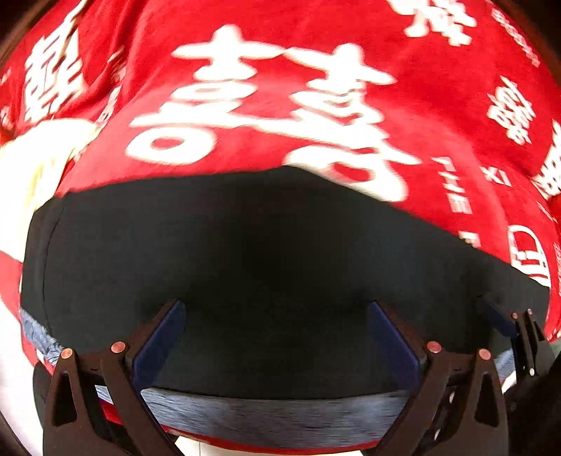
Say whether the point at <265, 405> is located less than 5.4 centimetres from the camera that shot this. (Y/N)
N
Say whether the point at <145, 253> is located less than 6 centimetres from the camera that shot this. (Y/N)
N
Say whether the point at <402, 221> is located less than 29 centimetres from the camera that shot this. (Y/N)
Y
